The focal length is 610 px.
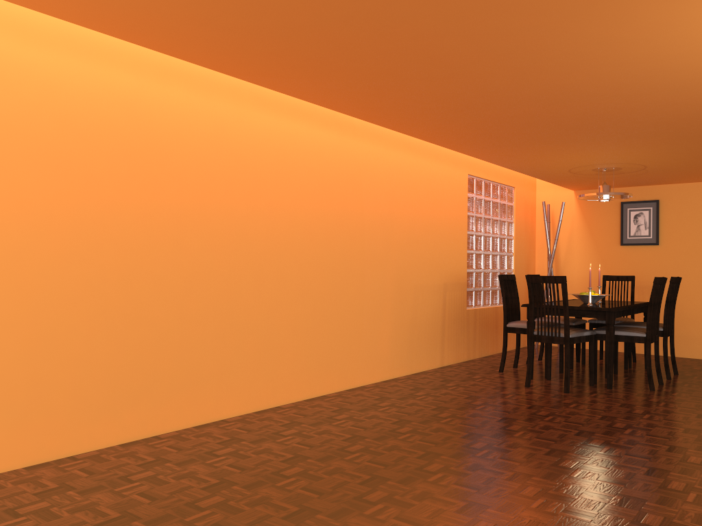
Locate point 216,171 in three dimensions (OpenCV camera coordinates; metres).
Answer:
(-0.72, -0.49, 3.27)

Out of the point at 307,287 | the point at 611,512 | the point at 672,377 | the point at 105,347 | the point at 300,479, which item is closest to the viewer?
the point at 611,512

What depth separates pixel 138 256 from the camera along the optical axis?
290 cm

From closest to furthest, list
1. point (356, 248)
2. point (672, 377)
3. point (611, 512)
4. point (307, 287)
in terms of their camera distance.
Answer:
point (611, 512) < point (307, 287) < point (356, 248) < point (672, 377)

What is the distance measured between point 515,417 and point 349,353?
123 centimetres

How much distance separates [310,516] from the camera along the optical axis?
204 centimetres

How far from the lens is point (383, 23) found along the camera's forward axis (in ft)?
7.16

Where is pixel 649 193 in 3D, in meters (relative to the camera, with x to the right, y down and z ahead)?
(3.03, -0.71, 6.17)

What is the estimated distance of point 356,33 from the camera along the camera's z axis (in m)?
2.27

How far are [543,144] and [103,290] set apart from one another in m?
3.02

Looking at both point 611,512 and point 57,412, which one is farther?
point 57,412

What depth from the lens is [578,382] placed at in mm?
4555

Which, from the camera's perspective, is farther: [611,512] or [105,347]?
[105,347]

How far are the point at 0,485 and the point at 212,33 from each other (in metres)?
1.88

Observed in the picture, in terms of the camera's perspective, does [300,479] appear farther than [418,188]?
No

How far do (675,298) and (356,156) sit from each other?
2.88 metres

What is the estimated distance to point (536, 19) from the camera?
83.9 inches

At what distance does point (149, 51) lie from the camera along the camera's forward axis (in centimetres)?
295

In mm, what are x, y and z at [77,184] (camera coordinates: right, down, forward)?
(-1200, -344, 2663)

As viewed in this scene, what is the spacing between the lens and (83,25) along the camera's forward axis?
2.24 metres

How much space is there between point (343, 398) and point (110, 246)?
5.86 feet

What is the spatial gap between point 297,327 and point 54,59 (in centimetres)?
198

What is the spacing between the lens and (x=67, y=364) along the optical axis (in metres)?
2.63
